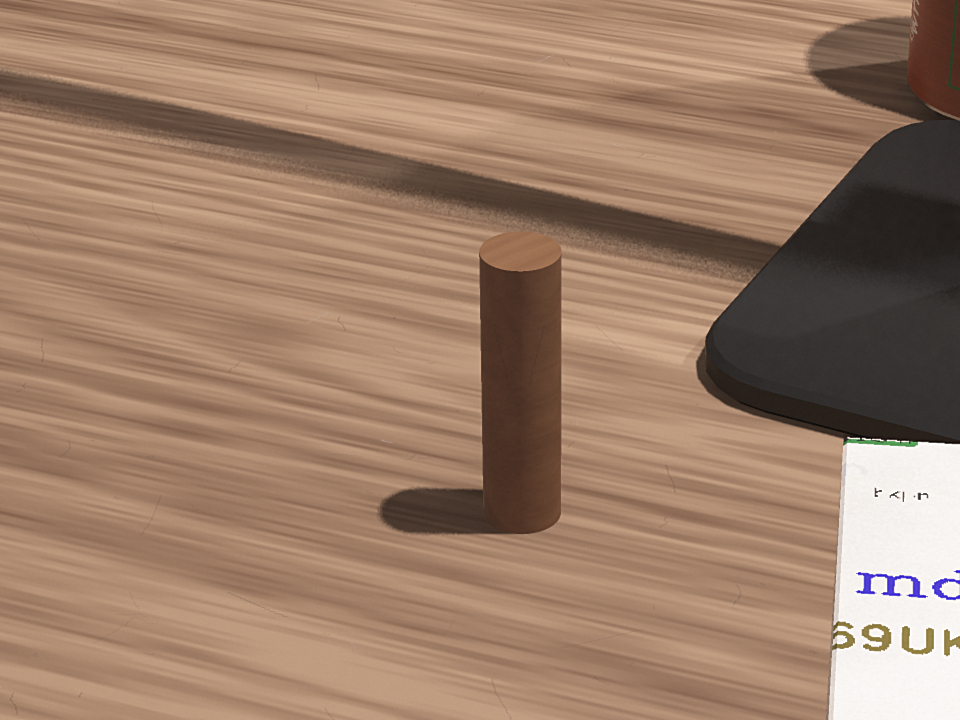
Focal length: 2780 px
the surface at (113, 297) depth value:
77.9cm.
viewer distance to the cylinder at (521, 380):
65.4cm.
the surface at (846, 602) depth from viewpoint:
49.8cm.
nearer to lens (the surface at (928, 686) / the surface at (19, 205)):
The surface at (928, 686).
